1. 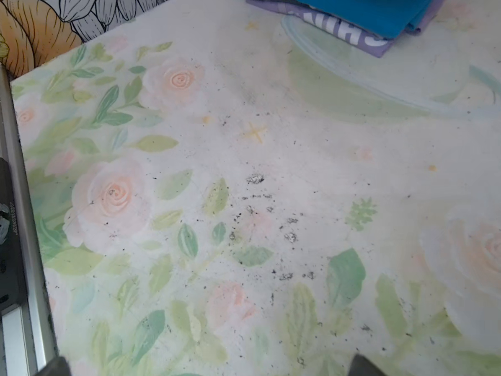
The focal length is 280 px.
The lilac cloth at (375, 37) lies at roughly 377 mm from the camera.
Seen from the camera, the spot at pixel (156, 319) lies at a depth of 241 mm.
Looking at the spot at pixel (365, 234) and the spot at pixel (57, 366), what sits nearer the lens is the spot at pixel (57, 366).
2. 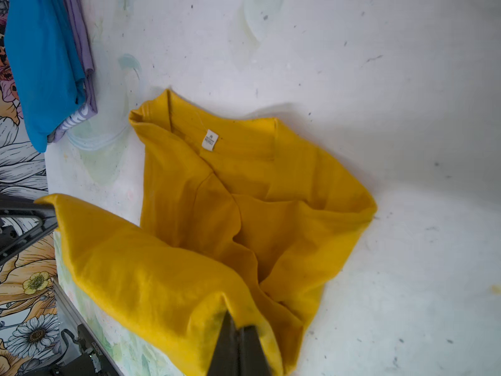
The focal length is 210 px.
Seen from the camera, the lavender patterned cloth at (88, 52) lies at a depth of 298 mm.
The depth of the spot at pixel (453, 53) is 111 mm.
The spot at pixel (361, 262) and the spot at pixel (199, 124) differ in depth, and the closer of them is the spot at pixel (361, 262).
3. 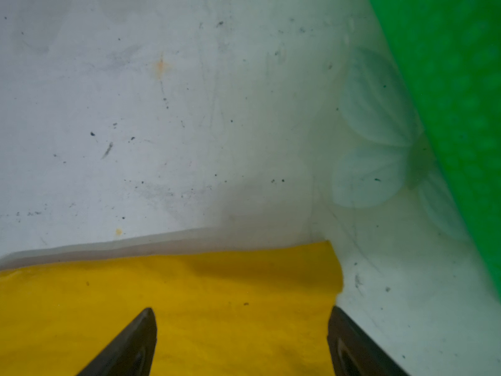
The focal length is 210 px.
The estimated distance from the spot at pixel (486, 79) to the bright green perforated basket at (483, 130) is 18 mm.
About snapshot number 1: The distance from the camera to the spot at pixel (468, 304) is 244 mm.
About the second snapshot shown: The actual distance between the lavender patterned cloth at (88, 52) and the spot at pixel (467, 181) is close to 430 mm.
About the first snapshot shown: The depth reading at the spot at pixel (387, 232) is 274 mm.
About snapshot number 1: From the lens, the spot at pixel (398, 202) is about 288 mm away.
